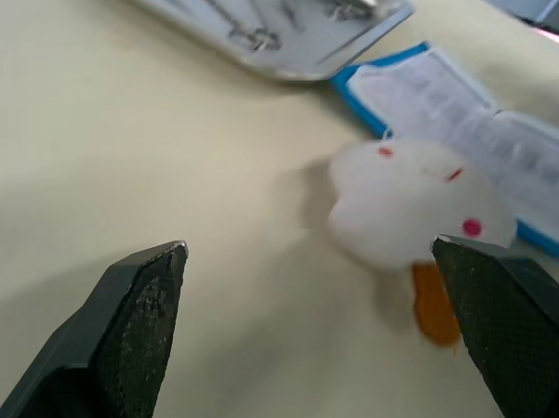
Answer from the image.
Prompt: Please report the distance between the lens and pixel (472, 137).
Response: I'd say 9.9 inches.

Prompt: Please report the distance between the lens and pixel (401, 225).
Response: I'd say 5.3 inches.

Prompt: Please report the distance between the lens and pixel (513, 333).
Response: I'd say 2.7 inches.

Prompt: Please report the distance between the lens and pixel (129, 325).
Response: I'd say 2.5 inches.

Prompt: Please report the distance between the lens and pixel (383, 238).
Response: I'd say 5.3 inches.

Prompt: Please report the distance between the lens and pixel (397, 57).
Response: I'd say 11.1 inches.

